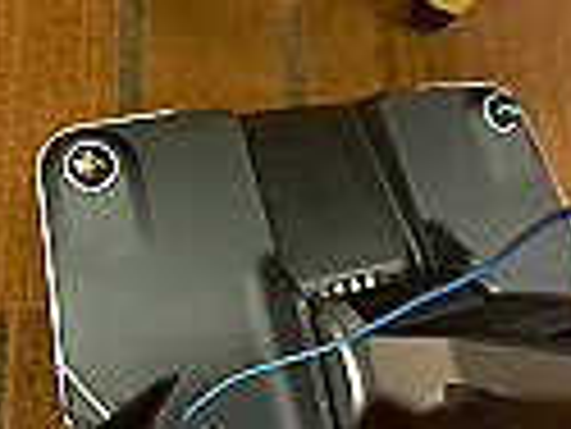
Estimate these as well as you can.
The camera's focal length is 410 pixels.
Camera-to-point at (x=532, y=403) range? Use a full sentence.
From the lens, the point at (x=532, y=403) is about 22.0 cm away.
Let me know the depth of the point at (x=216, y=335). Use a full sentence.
The point at (x=216, y=335) has a depth from the camera of 39.9 cm.
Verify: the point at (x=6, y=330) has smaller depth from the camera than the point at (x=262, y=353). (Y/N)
N
